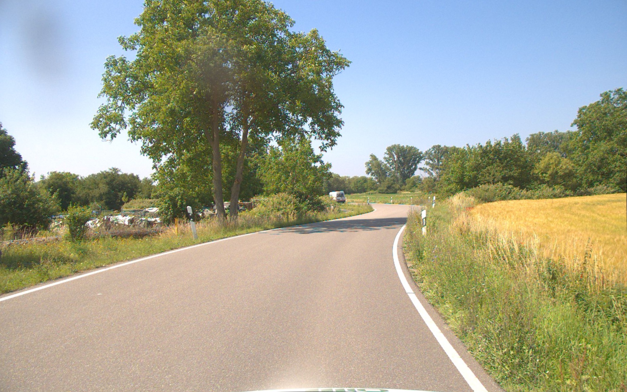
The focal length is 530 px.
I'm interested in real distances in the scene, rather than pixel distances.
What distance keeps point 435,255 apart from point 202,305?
14.2 ft

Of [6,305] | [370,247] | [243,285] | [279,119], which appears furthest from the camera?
[279,119]

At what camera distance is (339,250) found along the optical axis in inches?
571

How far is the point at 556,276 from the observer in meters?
8.91

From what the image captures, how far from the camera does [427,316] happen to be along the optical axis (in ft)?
22.2

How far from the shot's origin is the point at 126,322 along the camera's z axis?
6168 mm

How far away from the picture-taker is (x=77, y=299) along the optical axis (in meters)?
7.38

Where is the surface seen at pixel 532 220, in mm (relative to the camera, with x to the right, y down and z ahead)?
(11119, 1358, 27402)

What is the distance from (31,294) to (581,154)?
230 feet

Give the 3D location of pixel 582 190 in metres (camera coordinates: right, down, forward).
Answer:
(30.26, -0.24, 60.57)

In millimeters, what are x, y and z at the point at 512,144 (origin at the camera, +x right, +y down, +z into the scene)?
(21815, -5206, 59453)

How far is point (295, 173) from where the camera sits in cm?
5576

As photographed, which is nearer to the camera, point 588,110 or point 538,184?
point 538,184

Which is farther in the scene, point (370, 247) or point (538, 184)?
point (538, 184)

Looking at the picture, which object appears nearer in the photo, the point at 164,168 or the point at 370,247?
the point at 370,247

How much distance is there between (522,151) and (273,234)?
5076 centimetres

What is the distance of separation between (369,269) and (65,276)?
18.7 feet

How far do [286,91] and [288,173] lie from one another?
2894 cm

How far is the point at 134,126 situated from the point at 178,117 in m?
2.03

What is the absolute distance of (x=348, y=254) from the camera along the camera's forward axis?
13363mm

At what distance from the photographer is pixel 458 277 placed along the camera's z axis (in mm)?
6976

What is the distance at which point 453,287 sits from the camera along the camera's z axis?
276 inches

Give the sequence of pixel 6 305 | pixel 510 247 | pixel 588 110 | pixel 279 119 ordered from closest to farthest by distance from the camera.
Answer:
pixel 6 305, pixel 510 247, pixel 279 119, pixel 588 110
